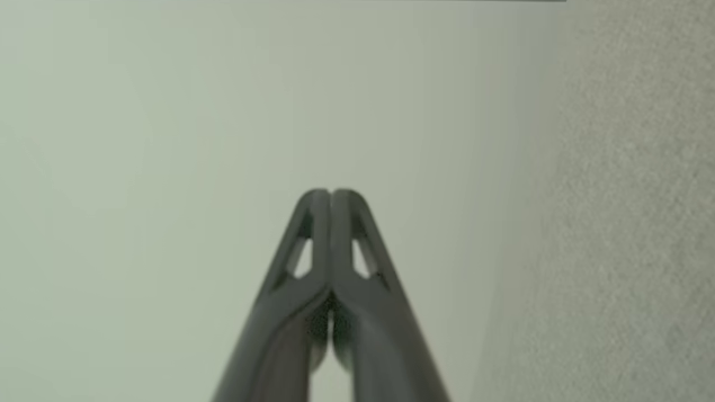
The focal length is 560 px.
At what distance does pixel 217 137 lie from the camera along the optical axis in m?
0.76

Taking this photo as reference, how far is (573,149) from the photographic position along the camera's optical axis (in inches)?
12.85

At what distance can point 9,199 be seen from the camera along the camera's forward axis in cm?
82.6

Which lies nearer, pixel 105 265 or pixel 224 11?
pixel 224 11

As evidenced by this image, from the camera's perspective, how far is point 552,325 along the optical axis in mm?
352

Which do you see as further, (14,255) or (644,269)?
(14,255)

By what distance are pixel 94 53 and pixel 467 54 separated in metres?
0.47

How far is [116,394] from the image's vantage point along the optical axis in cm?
115.3

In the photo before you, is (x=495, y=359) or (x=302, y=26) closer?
(x=495, y=359)

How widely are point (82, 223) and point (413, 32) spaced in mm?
591

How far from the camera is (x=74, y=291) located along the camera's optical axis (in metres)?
0.95

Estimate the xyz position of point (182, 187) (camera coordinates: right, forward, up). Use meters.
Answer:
(-0.261, 0.815, 0.021)

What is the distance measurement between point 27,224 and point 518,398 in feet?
2.58

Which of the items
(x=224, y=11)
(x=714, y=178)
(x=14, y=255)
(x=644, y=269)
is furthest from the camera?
(x=14, y=255)

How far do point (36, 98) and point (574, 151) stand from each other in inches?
27.24

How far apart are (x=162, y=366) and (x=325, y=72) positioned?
718 millimetres

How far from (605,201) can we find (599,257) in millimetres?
30

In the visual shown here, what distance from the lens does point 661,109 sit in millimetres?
231

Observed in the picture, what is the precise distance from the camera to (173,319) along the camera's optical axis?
1.01 meters

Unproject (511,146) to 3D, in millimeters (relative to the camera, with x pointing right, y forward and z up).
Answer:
(213, 768, 76)

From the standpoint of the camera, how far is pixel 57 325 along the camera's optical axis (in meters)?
1.01

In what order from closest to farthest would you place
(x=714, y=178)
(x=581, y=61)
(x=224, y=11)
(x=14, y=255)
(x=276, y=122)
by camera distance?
(x=714, y=178) < (x=581, y=61) < (x=224, y=11) < (x=276, y=122) < (x=14, y=255)

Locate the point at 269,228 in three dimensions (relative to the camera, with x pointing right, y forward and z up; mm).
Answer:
(-139, 868, -41)
